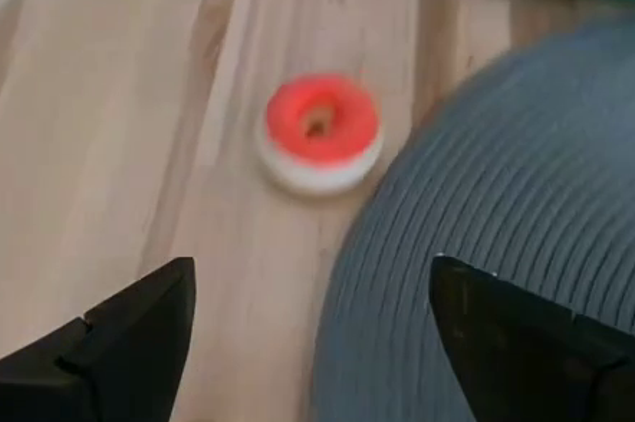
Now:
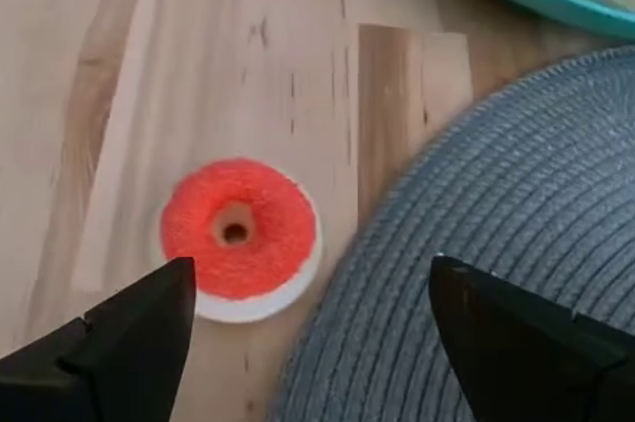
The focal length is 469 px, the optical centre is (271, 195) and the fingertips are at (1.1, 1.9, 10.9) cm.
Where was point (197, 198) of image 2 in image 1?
[291, 98]
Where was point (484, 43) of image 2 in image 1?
[524, 6]
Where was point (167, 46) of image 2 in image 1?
[265, 2]
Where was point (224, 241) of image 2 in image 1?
[310, 131]
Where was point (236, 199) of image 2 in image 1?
[320, 102]
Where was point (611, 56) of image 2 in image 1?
[634, 21]
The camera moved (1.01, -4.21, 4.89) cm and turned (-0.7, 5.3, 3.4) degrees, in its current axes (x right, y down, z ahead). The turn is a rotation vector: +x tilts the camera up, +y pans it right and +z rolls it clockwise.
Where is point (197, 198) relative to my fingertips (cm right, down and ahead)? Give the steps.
In image 1: (291, 98)
Lens distortion: small
Corrected for the turn = (291, 98) rotated by (0.7, -5.3, -3.4) degrees = (242, 92)
Shift in y = 92 − 198 = -106 px
Pixels from centre = 92 − 195 = -103 px
Depth = (focal length × move down − pixels from centre × move ahead) / shift = (469 × (-4.21) − (-103) × 4.89) / (-106) = (-1974.49 − (-503.67)) / (-106) = -1470.82 / (-106) = 13.9 cm
Right of the camera = (x − centre x) × depth / focal length = (197 − 271) × 13.9 / 469 = -2.2 cm
Down from the camera = (y − centre y) × depth / focal length = (198 − 195) × 13.9 / 469 = 0.1 cm
Offset = (right, down, depth) − fingertips = (-2.2, 0.1, 13.9) − (1.1, 1.9, 10.9) = (-3.3, -1.8, 3.0) cm
Between the fingers? no
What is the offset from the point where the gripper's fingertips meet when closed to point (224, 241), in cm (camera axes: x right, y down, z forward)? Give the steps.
In image 1: (310, 131)
Lens distortion: small
Corrected for the turn = (310, 131) rotated by (0.7, -5.3, -3.4) degrees = (263, 124)
Shift in y = 124 − 241 = -117 px
Pixels from centre = 124 − 195 = -71 px
Depth = (focal length × move down − pixels from centre × move ahead) / shift = (469 × (-4.21) − (-71) × 4.89) / (-117) = (-1974.49 − (-347.19)) / (-117) = -1627.3 / (-117) = 13.9 cm
Right of the camera = (x − centre x) × depth / focal length = (224 − 271) × 13.9 / 469 = -1.4 cm
Down from the camera = (y − centre y) × depth / focal length = (241 − 195) × 13.9 / 469 = 1.4 cm
Offset = (right, down, depth) − fingertips = (-1.4, 1.4, 13.9) − (1.1, 1.9, 10.9) = (-2.5, -0.5, 3.0) cm
Between the fingers? no
